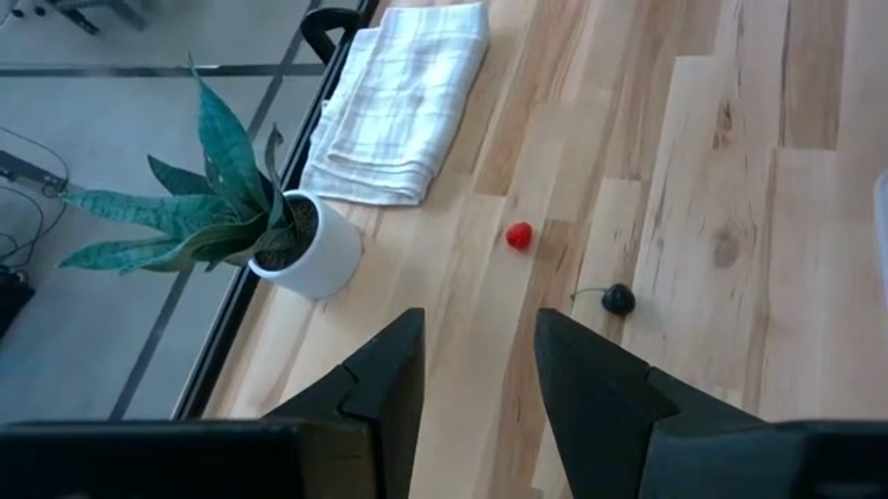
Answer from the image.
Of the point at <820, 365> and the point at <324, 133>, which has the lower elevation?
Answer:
the point at <820, 365>
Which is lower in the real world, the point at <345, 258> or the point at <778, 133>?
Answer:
the point at <778, 133>
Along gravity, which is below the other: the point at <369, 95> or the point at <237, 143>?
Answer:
the point at <369, 95>
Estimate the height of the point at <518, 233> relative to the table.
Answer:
approximately 0.016 m
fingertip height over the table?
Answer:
approximately 0.291 m
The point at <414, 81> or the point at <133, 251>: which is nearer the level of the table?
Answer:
the point at <414, 81>
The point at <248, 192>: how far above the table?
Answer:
approximately 0.135 m
